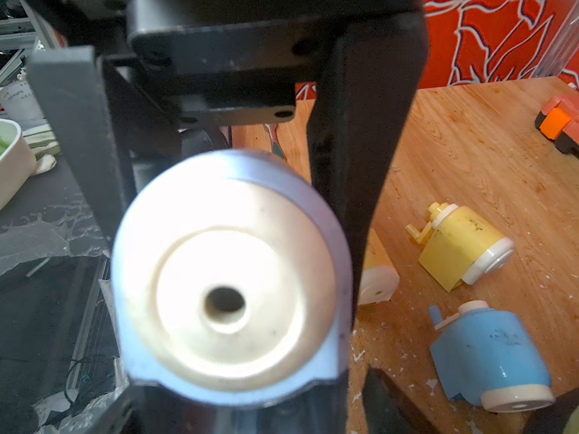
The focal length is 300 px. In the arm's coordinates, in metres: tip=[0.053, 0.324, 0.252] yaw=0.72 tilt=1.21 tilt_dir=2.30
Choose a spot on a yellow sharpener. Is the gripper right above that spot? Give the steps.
Yellow sharpener: at (467, 248)
Going straight down, the gripper lands at: (259, 388)
Error right in the picture ≈ 0.213 m
Error up in the picture ≈ 0.167 m
Picture right, in the arm's axes = (cos(yaw), sin(yaw)) = (cos(0.72), sin(0.72)) = (0.752, 0.659)
Picture up, in the arm's axes = (-sin(yaw), cos(yaw)) = (-0.659, 0.752)
Move = error right · picture right + error up · picture up = 0.213 · (0.752, 0.659) + 0.167 · (-0.659, 0.752) = (0.050, 0.266) m
Target = tip + move = (0.053, 0.324) + (0.050, 0.266) = (0.103, 0.590) m
Length of the move = √(0.050² + 0.266²) = 0.271 m
Lined up (within 0.02 m)? 0.271 ≥ 0.02, so no
